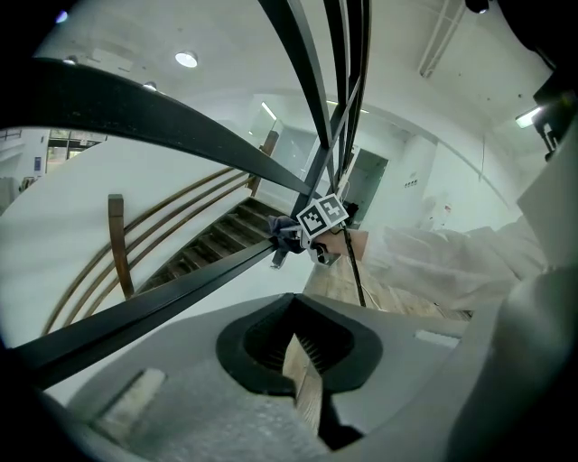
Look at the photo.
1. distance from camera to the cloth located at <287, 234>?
Approx. 39 cm
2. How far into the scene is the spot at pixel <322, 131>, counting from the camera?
Approx. 31 cm
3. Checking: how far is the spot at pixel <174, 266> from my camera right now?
Approx. 133 cm
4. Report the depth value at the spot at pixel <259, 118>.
Approx. 300 cm
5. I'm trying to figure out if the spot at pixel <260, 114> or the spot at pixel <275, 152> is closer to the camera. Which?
The spot at pixel <260, 114>
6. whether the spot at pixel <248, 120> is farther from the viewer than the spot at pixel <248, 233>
Yes
